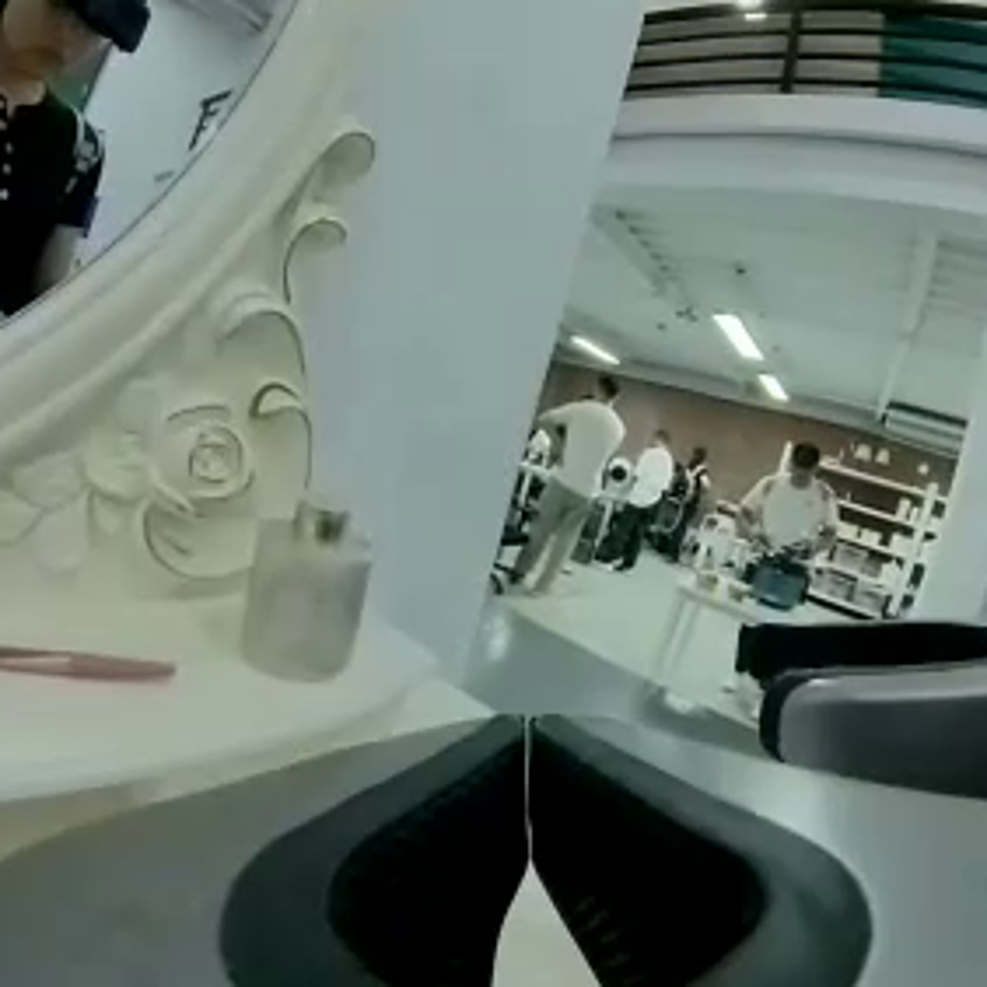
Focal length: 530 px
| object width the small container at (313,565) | 2.5 inches. |
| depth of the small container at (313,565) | 10.5 inches. |
